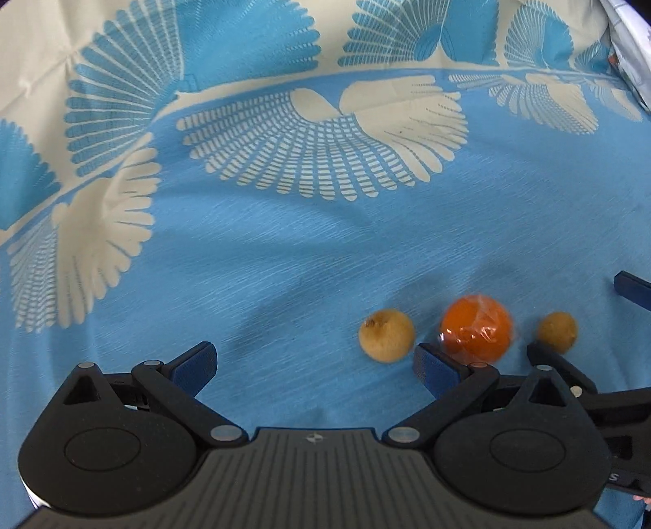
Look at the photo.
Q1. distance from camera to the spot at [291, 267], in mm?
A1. 178

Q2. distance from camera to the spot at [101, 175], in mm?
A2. 230

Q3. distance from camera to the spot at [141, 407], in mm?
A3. 85

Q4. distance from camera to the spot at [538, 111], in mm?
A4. 249

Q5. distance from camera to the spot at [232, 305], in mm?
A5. 171

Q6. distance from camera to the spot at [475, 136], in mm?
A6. 224

